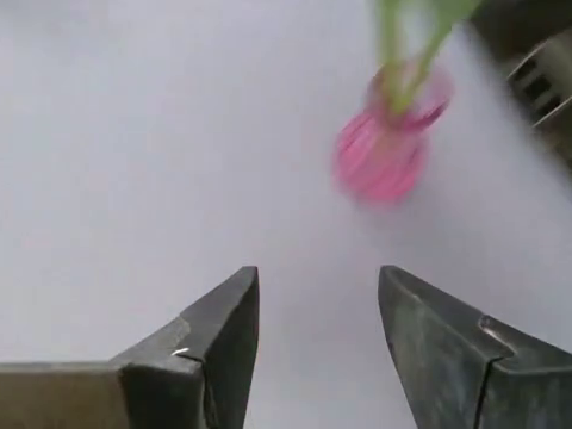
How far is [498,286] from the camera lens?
26.6 centimetres

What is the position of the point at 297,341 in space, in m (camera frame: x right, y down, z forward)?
(0.008, 0.085, 0.257)

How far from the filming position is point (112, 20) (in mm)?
335

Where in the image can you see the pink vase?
(381, 148)

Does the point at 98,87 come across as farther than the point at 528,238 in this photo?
Yes

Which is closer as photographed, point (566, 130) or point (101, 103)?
point (566, 130)

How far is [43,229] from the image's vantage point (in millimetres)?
281

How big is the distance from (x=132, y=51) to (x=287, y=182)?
17.7 cm

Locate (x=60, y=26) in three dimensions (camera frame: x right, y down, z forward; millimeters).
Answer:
(-197, -164, 334)

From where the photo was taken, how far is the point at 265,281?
0.269 meters

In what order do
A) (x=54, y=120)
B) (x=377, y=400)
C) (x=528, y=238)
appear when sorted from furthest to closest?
(x=54, y=120) > (x=528, y=238) > (x=377, y=400)

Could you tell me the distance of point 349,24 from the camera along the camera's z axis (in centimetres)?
33.2

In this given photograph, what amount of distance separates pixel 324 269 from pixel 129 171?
0.542ft

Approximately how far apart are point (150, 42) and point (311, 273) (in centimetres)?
23.8

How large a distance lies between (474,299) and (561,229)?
8.6cm

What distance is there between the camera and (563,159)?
28.0 centimetres

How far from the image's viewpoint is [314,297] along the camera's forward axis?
26.5 cm

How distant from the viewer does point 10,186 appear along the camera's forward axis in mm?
291
